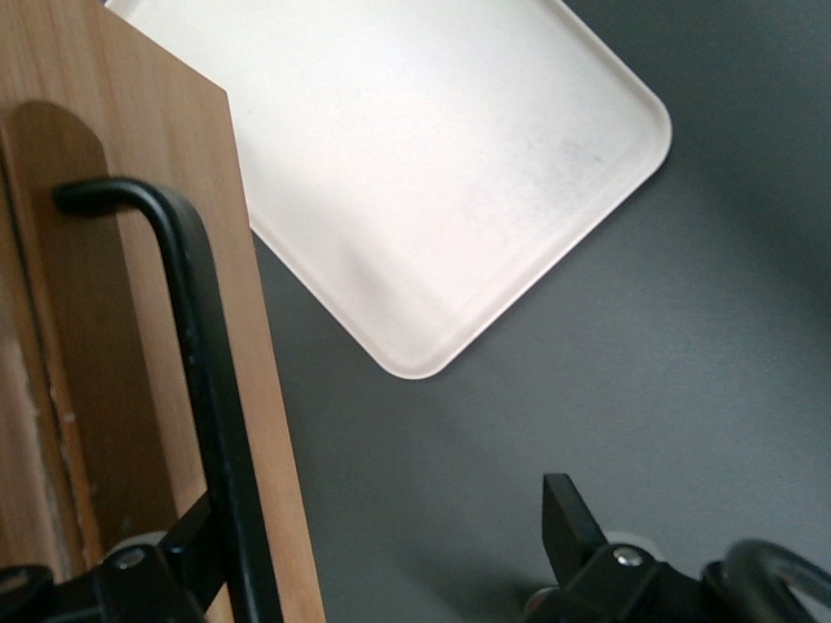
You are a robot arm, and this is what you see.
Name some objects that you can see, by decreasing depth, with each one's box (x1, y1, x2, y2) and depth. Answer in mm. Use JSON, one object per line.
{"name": "white tray", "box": [108, 0, 671, 379], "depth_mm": 371}
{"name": "wooden cabinet", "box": [0, 0, 323, 623], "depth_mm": 130}

